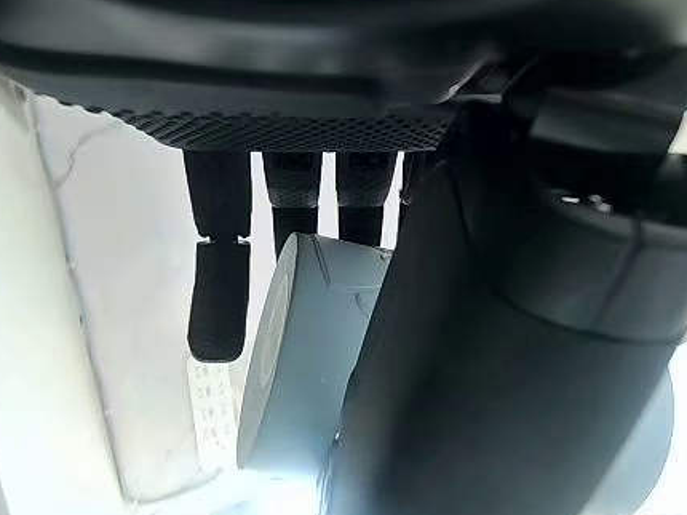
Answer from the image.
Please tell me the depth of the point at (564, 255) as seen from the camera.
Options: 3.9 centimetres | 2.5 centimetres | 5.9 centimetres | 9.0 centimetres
5.9 centimetres
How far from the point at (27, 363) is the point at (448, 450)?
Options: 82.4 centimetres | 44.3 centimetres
44.3 centimetres
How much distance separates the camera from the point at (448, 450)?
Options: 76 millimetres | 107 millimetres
76 millimetres
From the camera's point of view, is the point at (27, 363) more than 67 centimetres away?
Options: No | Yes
No
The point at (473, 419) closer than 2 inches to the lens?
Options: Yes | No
No
